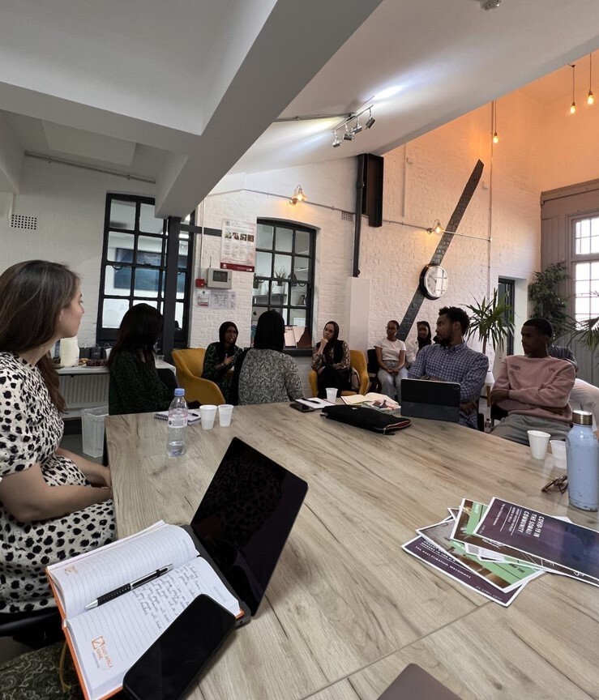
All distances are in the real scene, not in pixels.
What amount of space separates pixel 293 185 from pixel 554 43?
306 cm

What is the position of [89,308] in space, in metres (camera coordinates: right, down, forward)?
(-2.35, -0.47, 3.91)

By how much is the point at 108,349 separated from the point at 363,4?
147 inches

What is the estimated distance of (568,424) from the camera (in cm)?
216

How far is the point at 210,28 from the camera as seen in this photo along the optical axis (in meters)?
1.90

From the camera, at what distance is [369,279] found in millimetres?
5434

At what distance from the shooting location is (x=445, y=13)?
98.5 inches

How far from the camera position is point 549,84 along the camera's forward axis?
22.0 feet

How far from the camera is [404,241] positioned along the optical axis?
19.4 ft

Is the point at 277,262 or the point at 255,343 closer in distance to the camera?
the point at 255,343

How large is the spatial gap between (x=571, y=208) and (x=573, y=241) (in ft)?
2.14

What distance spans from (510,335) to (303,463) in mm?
6565

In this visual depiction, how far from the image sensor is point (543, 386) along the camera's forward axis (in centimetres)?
232

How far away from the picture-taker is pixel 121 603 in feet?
1.95

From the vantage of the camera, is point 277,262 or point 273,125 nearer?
point 273,125

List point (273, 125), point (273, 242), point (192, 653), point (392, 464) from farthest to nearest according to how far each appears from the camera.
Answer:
point (273, 242)
point (273, 125)
point (392, 464)
point (192, 653)

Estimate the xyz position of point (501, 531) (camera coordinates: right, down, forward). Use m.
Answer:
(0.48, 0.43, 0.82)

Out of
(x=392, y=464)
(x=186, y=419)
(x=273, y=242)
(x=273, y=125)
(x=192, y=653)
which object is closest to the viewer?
(x=192, y=653)

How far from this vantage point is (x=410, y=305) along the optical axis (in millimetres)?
6008

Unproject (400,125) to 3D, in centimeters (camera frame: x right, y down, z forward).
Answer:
(127, -283, 440)

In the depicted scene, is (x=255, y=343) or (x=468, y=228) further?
(x=468, y=228)

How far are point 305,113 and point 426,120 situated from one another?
1.99m

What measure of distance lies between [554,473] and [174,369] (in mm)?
3074
